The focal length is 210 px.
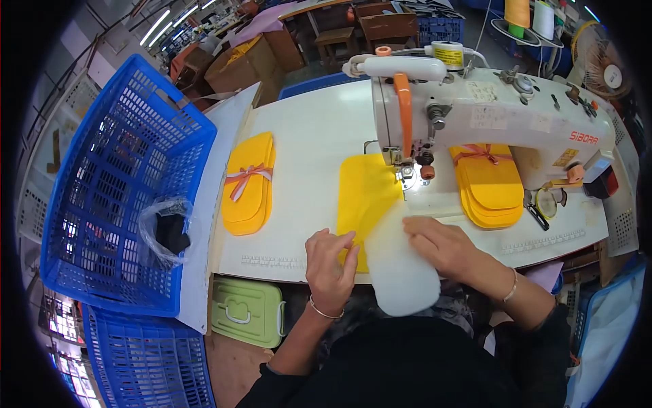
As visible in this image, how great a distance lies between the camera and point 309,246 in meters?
0.285

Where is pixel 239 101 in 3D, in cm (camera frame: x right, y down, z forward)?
(-36.9, -40.4, 68.4)

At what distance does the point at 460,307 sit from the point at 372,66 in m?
0.516

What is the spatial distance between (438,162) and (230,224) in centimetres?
47.0

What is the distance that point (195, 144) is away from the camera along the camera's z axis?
2.184 feet

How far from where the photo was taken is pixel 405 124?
17.7 centimetres

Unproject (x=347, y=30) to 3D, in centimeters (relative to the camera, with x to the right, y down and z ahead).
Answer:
(12.2, -154.1, 135.9)

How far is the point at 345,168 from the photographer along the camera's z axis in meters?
0.413

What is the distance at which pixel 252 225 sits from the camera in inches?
16.85

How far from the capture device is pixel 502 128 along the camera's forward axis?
0.562 ft

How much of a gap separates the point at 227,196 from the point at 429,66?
469 millimetres

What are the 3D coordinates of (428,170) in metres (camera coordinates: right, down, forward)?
(0.119, -0.044, 0.243)

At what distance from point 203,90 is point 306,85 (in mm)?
1142

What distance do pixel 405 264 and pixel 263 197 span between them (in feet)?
1.056

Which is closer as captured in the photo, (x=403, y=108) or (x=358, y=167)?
(x=403, y=108)

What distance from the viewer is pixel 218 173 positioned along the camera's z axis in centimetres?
54.9

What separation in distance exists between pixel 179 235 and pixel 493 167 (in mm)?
794

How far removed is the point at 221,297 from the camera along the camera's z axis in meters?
0.531

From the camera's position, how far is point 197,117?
57.4 cm
